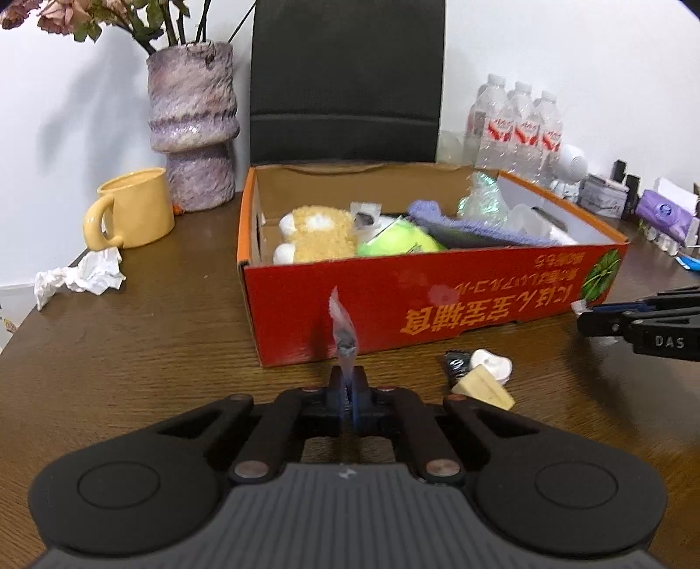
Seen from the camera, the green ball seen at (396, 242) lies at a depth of 221 millimetres.
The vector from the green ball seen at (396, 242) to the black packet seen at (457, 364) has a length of 91 millimetres.
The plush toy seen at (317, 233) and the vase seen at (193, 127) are 274 millimetres apart.
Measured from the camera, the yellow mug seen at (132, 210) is 306 millimetres away.
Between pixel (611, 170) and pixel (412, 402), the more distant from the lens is pixel (611, 170).
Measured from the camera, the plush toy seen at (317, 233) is 227 millimetres away.
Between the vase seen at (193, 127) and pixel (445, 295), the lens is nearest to pixel (445, 295).
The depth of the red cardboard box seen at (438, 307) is 193 millimetres.
